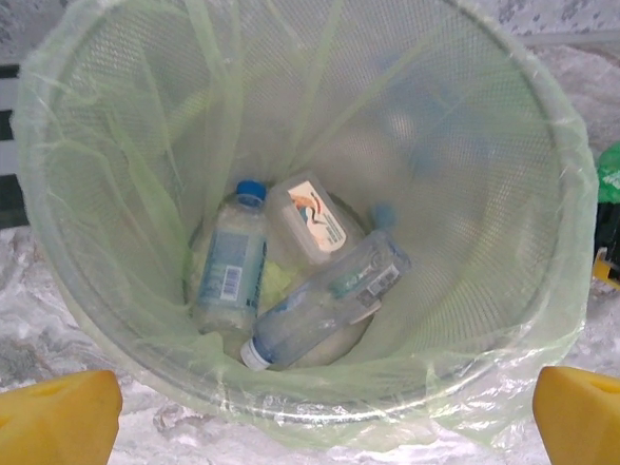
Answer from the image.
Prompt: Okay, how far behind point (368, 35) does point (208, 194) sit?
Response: It's 0.126 m deeper.

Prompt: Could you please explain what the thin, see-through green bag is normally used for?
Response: It is normally used to collect rubbish and make it easy to take away.

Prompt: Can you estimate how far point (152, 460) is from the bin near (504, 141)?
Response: Straight line: 0.398 m.

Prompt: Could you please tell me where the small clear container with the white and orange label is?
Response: Inside the lined bin

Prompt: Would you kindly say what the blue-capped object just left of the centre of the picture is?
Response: It is a clear plastic bottle with a blue label.

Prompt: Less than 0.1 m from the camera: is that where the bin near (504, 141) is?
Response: no

